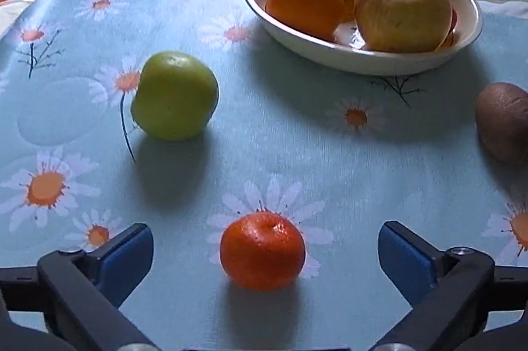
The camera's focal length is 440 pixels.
Q: To keep a tool well away from the small orange at (261, 246), on which side of the wrinkled brown apple should it wait, left or right in the image?
A) right
B) left
A: A
Q: From which side should air be blown at the kiwi to move it toward the photo's middle, left or right?
A) left
B) right
A: B
Q: Listing the wrinkled brown apple and the small orange at (261, 246) by position from left to right, someone accidentally reversed the order. Which ended up last, the wrinkled brown apple or the small orange at (261, 246)?
A) the wrinkled brown apple
B) the small orange
A: B
Q: For someone standing in front of the camera and facing it, is the bowl at (346, 54) to their right or left?
A) left
B) right
A: A
Q: Sweeping upward from the bottom border of the picture, would the kiwi be reached before the wrinkled brown apple?
A) no
B) yes
A: B
